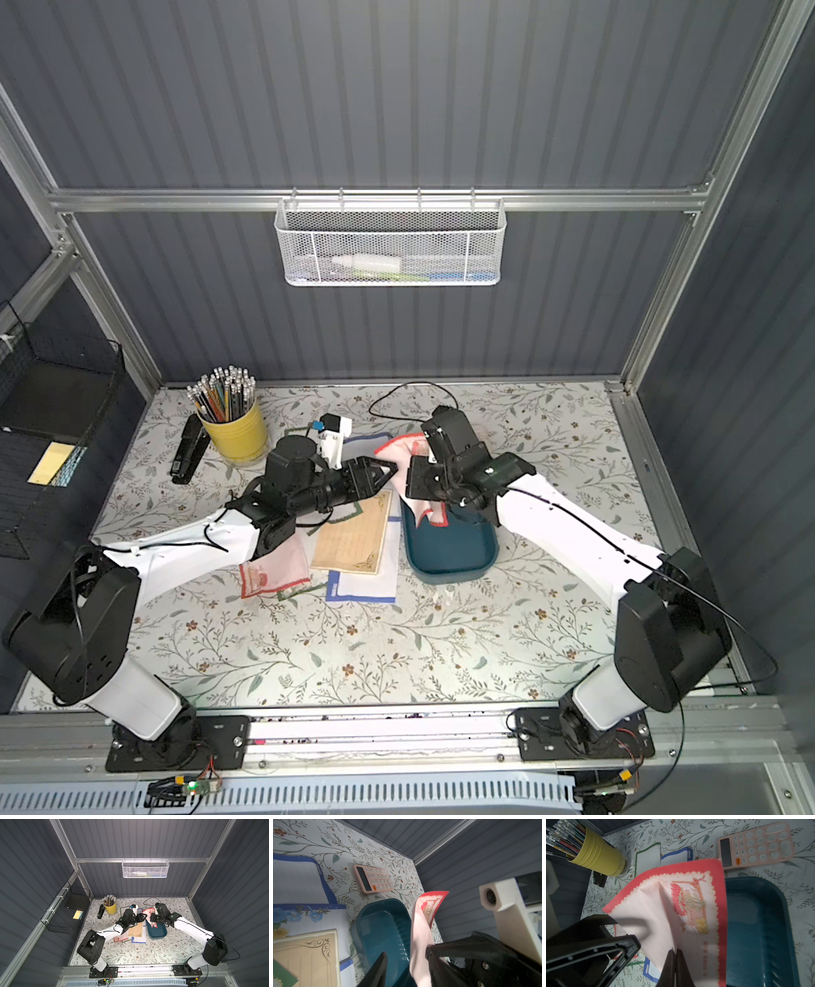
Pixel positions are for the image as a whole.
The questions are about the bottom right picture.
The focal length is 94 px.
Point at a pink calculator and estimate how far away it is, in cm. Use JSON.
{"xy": [755, 845], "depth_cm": 21.7}
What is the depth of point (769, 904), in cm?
17.7
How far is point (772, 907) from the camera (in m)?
0.171
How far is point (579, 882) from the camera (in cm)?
50.0
